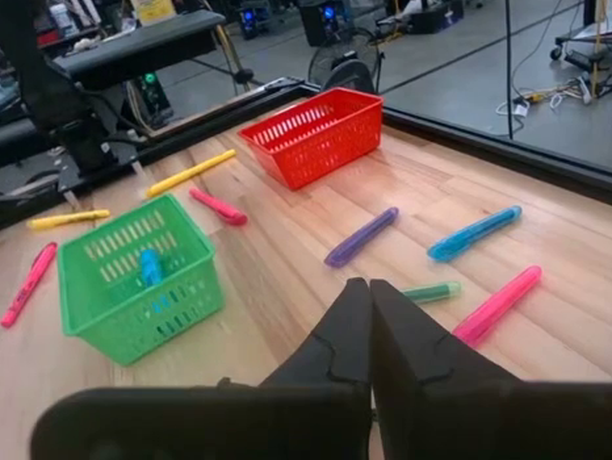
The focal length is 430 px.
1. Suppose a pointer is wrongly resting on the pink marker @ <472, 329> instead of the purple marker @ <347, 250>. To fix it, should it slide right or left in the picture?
left
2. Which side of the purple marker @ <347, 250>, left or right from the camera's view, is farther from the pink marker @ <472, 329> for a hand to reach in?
left
